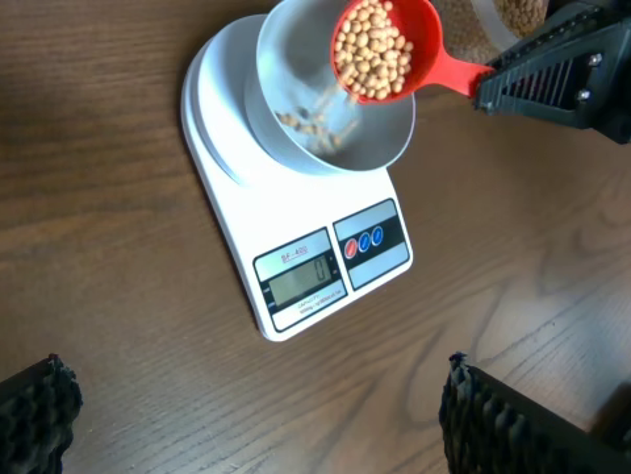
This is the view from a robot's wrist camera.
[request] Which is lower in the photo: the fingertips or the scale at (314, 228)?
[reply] The fingertips.
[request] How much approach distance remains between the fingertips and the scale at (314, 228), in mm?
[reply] 214 millimeters.
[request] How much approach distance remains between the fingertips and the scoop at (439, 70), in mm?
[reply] 202 millimeters.
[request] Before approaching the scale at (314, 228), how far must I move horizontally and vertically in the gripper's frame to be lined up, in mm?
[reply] 38 millimeters right; 60 millimeters down.
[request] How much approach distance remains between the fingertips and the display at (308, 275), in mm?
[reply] 195 millimeters.
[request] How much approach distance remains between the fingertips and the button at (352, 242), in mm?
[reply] 225 millimeters.
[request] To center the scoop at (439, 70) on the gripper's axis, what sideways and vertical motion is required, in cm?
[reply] 10.6 centimeters right; 5.0 centimeters up.
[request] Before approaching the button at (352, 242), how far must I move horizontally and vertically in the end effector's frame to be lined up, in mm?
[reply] 69 millimeters right; 77 millimeters down.
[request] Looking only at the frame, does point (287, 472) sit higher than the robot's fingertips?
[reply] No.
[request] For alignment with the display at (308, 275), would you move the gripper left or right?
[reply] Right.
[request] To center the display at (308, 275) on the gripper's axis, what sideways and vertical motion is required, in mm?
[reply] 32 millimeters right; 89 millimeters down.
